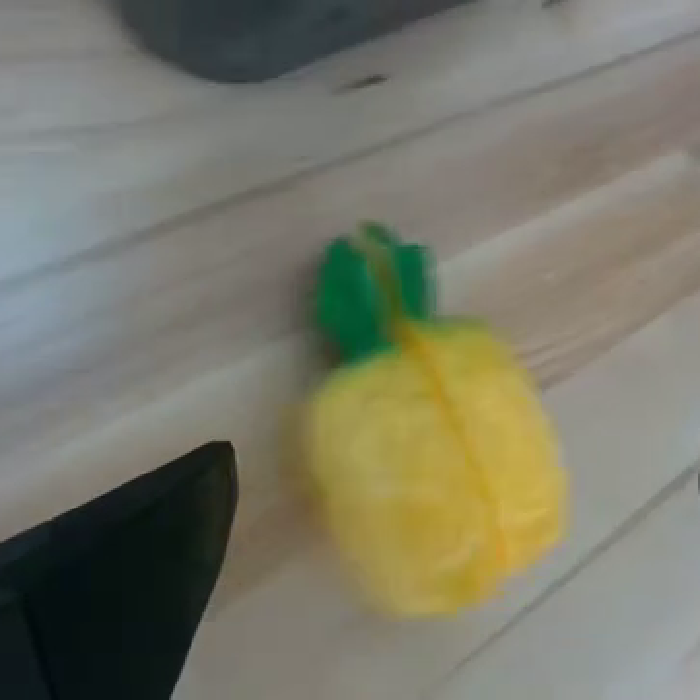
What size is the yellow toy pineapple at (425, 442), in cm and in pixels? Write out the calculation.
Physical size: about 7.6 cm
Edges: (342, 239), (488, 595)
Apparent size = sqrt((488 - 342)^2 + (595 - 239)^2) = 385 px
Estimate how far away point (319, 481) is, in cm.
11.5
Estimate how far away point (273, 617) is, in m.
0.131
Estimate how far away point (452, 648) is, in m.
0.148
